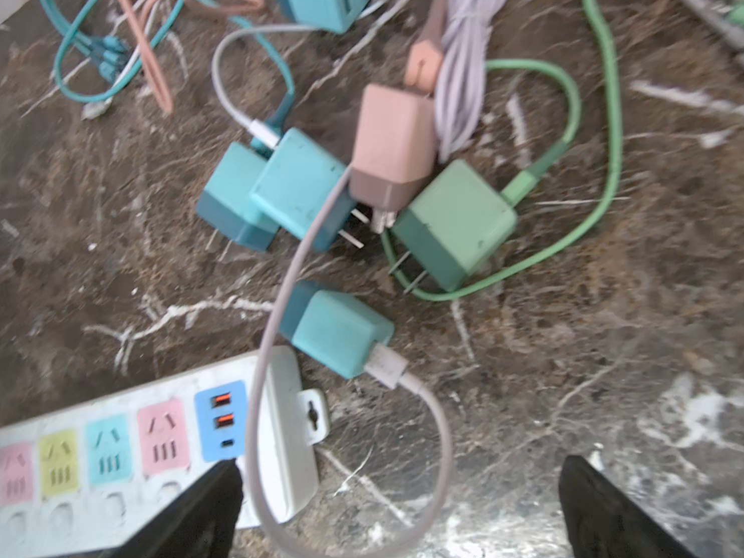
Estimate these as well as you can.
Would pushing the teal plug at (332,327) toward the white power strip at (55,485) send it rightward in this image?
no
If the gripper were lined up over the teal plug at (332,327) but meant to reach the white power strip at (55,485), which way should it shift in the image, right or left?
left
